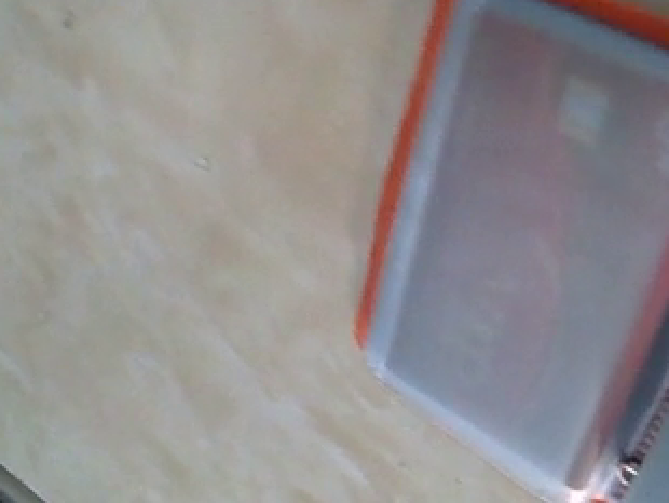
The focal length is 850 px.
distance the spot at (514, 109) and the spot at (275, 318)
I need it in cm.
9.8 centimeters.

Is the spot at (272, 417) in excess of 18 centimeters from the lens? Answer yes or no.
Yes.

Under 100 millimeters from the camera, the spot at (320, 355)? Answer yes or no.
No.

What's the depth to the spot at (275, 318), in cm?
23.0 centimeters.

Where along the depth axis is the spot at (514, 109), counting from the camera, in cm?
15.7 centimeters.

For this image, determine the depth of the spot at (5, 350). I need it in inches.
12.8 inches.

